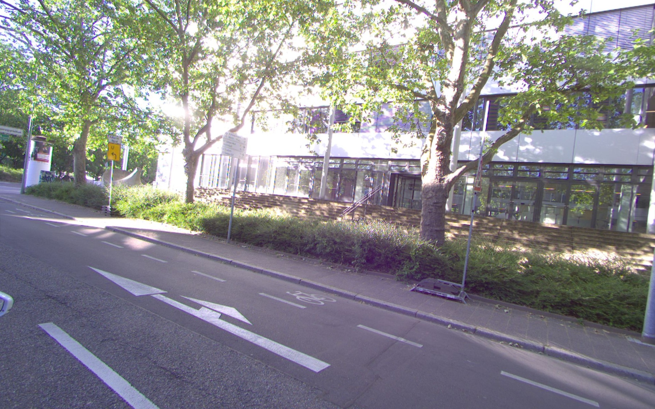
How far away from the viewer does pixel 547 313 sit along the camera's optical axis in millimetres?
6691

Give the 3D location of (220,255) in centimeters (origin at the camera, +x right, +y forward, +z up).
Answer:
(-297, 919, -110)

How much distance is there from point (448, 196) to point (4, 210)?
16.6 metres

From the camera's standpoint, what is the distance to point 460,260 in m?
8.42

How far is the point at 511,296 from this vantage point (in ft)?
23.5

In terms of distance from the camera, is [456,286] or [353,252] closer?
[456,286]

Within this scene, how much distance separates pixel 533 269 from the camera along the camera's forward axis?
7.67 metres

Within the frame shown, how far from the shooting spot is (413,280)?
8.15 metres

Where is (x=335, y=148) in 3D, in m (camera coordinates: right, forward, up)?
(0.46, 24.73, 4.62)

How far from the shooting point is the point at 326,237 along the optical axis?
9751 millimetres

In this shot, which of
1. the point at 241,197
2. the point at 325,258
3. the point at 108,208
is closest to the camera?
the point at 325,258

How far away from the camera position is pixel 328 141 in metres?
20.4

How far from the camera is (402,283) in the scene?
26.6ft

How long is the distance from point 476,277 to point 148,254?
25.8ft

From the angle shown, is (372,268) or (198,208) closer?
(372,268)

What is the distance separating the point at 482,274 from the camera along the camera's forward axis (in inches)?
297

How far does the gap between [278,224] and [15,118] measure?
1725 inches

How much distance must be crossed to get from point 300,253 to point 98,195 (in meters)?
12.2

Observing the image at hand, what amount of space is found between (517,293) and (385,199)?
15705 millimetres

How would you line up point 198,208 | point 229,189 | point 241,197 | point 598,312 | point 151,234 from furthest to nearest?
point 229,189, point 241,197, point 198,208, point 151,234, point 598,312

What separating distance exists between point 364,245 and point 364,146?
1559 cm

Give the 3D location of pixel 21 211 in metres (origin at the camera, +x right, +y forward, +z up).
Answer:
(-13.03, 14.25, 0.11)

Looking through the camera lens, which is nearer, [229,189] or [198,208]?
[198,208]
